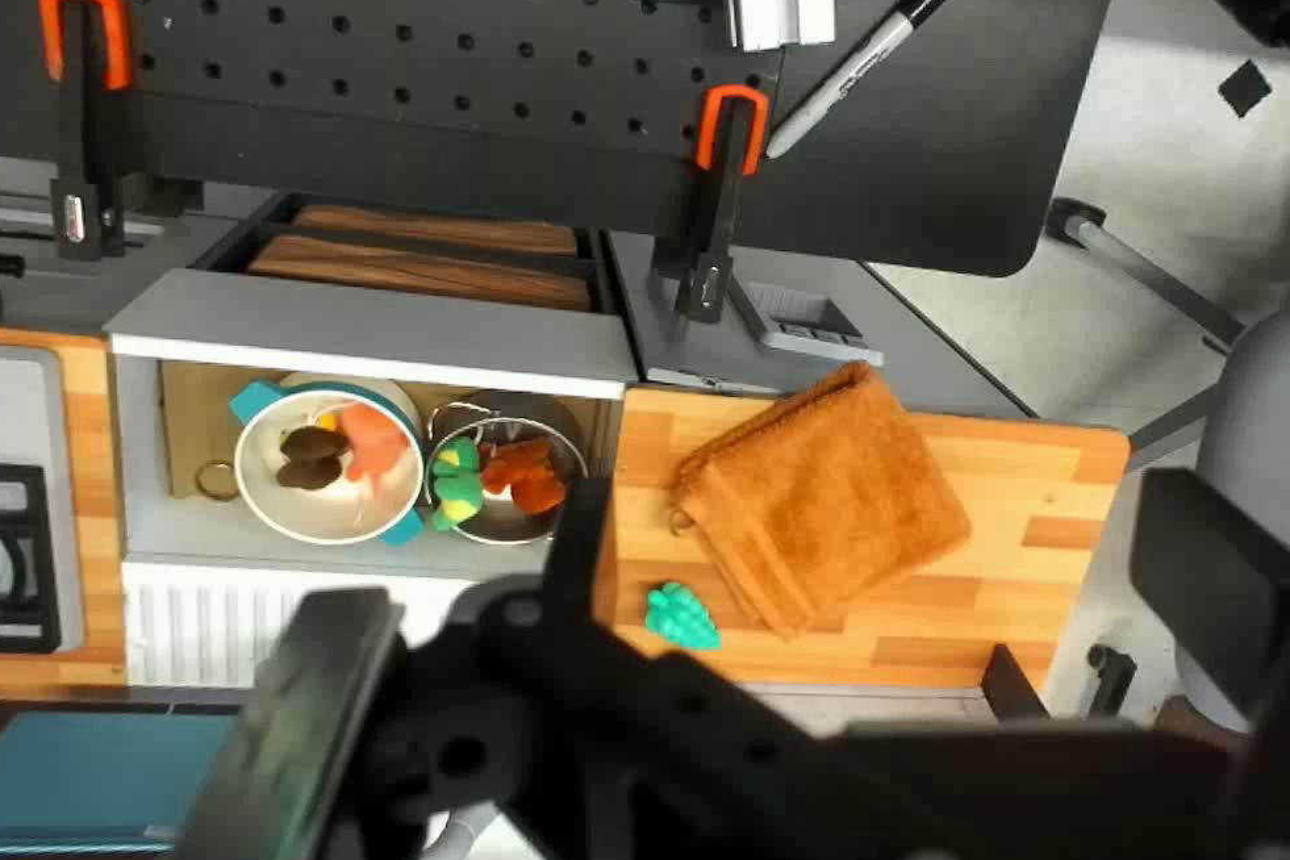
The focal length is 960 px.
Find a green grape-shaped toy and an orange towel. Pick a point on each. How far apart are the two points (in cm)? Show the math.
Green grape-shaped toy: pixel (680, 618), depth ~ 70.1 cm
Orange towel: pixel (829, 497), depth ~ 69.1 cm
Offset across the image ~ 13.9 cm
Depth offset = 70.1 - 69.1 = 1.0 cm
Total distance = sqrt(offset across the image**2 + depth offset**2) = sqrt(13.9**2 + 1.0**2) = 13.9 cm
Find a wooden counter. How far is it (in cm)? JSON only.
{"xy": [1023, 483], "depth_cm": 73.6}
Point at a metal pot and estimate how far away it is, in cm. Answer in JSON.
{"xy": [505, 537], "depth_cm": 74.7}
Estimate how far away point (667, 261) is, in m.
0.514
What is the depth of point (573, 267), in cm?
97.2
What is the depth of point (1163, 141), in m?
1.225
